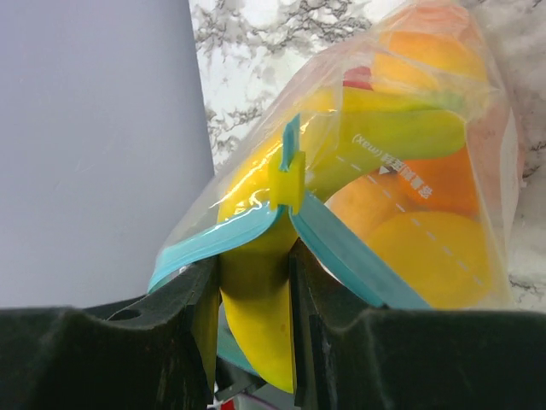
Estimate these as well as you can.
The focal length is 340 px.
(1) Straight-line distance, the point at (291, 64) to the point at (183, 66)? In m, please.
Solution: Roughly 0.305 metres in a straight line.
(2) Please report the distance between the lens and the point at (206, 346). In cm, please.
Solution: Roughly 10.4 centimetres from the viewpoint.
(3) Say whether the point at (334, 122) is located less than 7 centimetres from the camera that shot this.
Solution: No
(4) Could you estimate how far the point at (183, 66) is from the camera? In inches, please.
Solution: Around 23.7 inches.
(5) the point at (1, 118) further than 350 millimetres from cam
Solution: Yes
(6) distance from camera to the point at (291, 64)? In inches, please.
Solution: Roughly 14.9 inches.
